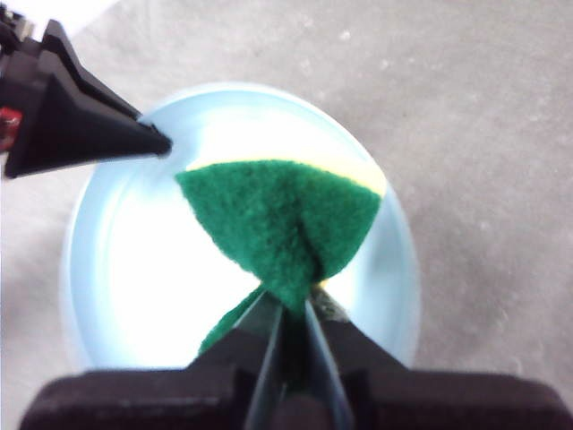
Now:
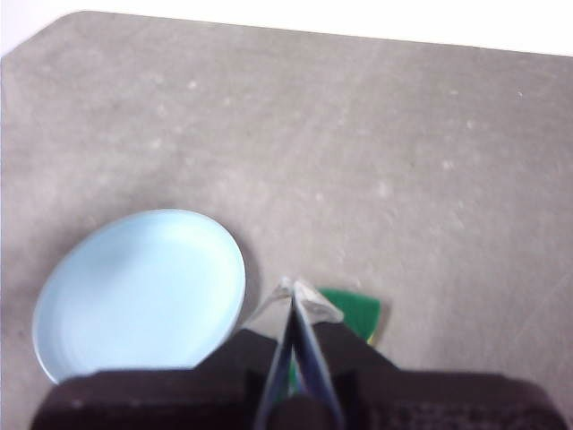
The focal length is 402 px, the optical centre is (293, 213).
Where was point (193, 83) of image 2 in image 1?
[347, 33]
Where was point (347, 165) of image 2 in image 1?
[533, 186]
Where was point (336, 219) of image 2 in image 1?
[503, 262]
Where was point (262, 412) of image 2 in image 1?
on the gripper
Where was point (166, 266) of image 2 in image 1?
hidden
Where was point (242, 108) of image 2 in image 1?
[401, 77]
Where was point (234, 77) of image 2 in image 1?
[397, 30]
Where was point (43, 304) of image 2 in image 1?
hidden
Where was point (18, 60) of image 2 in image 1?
out of view
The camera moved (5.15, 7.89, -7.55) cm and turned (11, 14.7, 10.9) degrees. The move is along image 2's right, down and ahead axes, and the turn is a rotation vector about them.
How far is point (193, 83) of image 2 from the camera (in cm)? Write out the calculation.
Same point in image 1: (347, 33)
Lens distortion: small
With the camera's turn undone = (347, 33) rotated by (-11, -14.7, -10.9) degrees = (217, 121)
Shift in y = 121 - 83 = 38 px
Pixels from centre = 121 - 213 = -92 px
Depth = (focal length × move down - pixels from centre × move ahead) / shift = (402 × 7.89 - (-92) × (-7.55)) / 38 = (3171.78 - 694.6) / 38 = 2477.18 / 38 = 65.2 cm
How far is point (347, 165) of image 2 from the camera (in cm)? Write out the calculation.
Same point in image 1: (533, 186)
Lens distortion: small
With the camera's turn undone = (533, 186) rotated by (-11, -14.7, -10.9) degrees = (408, 231)
Shift in y = 231 - 165 = 66 px
Pixels from centre = 231 - 213 = 18 px
Depth = (focal length × move down - pixels from centre × move ahead) / shift = (402 × 7.89 - 18 × (-7.55)) / 66 = (3171.78 - (-135.9)) / 66 = 3307.68 / 66 = 50.1 cm
